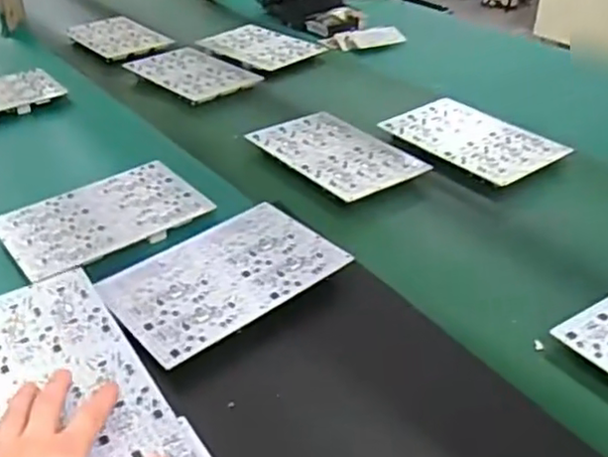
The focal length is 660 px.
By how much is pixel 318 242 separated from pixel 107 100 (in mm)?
492

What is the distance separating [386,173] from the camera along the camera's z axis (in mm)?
783

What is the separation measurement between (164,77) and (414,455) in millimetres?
728

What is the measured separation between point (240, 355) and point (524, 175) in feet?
1.400

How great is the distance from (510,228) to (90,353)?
1.535ft

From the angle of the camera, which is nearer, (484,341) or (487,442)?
(487,442)

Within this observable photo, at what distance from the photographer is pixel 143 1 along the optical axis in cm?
153.8

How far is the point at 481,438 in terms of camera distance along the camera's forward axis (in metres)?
0.478

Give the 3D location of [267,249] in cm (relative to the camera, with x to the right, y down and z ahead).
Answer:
(-3.6, 2.1, 63.6)

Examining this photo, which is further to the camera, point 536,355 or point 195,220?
point 195,220

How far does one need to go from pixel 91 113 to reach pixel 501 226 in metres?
0.590

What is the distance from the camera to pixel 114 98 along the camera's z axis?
97.4cm

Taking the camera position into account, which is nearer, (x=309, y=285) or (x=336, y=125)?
(x=309, y=285)

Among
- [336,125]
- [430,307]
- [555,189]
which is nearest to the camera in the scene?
[430,307]

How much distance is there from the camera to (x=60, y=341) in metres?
0.532

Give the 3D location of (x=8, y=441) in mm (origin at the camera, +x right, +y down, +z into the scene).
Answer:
(-197, 142, 427)

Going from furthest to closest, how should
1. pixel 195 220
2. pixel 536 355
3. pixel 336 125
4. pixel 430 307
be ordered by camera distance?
pixel 336 125, pixel 195 220, pixel 430 307, pixel 536 355

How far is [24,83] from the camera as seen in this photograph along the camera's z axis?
991 mm

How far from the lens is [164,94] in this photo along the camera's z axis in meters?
0.975

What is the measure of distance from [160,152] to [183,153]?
0.035 m

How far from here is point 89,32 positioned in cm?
120.1

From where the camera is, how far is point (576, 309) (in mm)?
614

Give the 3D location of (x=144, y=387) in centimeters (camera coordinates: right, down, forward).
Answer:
(-12.2, 12.2, 49.6)
